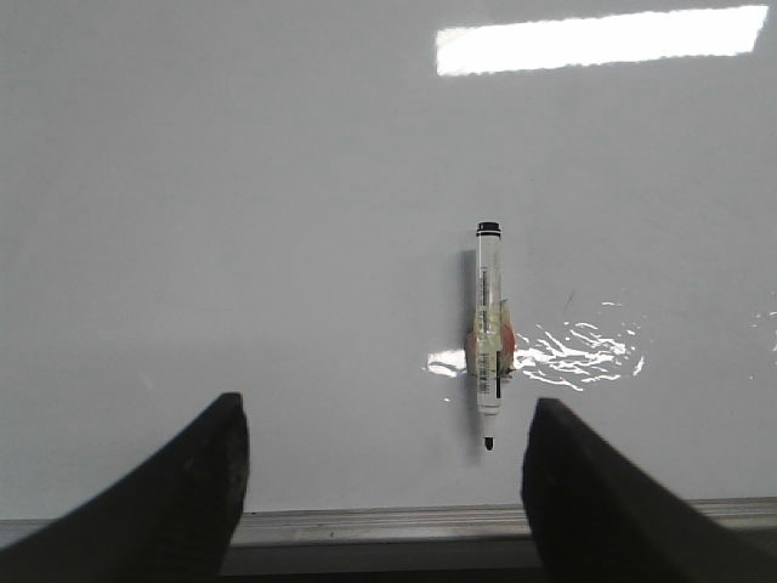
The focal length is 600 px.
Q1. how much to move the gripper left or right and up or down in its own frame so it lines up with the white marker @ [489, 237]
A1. It's 6.5 cm to the right and 3.9 cm down.

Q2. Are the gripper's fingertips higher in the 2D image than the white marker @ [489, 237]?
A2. No.

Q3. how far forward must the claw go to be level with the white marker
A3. 25.1 cm.

